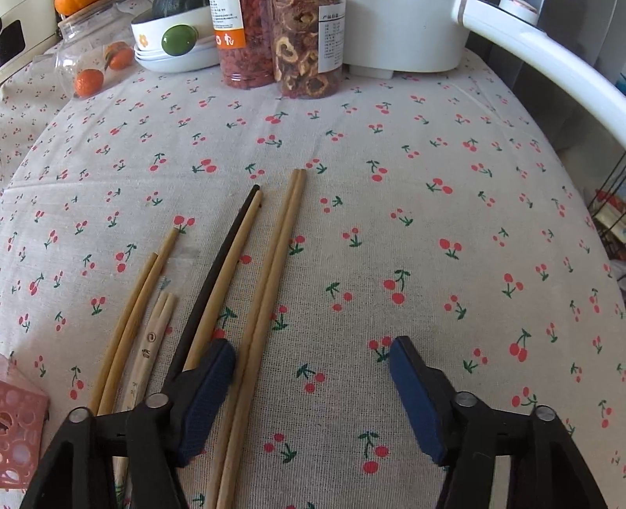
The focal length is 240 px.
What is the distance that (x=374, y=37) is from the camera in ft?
0.60

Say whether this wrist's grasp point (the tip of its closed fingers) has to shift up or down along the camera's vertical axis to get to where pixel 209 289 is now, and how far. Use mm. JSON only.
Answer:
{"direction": "up", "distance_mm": 24}

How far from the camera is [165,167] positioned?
0.554 feet

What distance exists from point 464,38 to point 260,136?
22.5cm

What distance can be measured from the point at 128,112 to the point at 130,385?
9.62 inches

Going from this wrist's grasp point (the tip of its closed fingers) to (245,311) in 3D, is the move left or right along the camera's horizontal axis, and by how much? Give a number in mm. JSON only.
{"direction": "left", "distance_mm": 32}

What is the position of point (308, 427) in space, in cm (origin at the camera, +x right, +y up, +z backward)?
(-0.2, -6.6, -10.2)

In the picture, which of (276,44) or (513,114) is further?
(513,114)

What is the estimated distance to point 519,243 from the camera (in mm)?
144

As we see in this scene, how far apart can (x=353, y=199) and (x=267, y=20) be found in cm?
15.9

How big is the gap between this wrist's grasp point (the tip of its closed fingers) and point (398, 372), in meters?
0.04

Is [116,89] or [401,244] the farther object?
[116,89]

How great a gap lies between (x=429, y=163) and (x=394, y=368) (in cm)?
13.4

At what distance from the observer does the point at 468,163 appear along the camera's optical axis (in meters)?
0.17

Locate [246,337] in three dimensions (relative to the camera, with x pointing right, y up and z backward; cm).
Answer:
(-2.9, -3.2, -11.9)

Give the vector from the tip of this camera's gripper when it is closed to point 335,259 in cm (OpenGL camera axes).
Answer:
(0.9, 3.8, -0.9)

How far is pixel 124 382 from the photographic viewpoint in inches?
4.14

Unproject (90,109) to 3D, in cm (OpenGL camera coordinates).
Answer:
(-25.7, 17.6, -21.9)

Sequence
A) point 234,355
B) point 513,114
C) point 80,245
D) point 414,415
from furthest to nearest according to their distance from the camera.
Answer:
point 513,114 > point 80,245 > point 234,355 > point 414,415

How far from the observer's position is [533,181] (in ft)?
0.56

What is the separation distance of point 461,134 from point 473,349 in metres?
0.17

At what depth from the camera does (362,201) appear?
0.511ft

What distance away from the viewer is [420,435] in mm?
73

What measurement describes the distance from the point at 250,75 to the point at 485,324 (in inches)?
9.97

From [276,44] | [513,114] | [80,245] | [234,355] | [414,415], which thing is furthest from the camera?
[513,114]

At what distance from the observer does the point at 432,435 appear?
0.07 meters

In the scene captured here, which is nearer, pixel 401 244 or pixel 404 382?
pixel 404 382
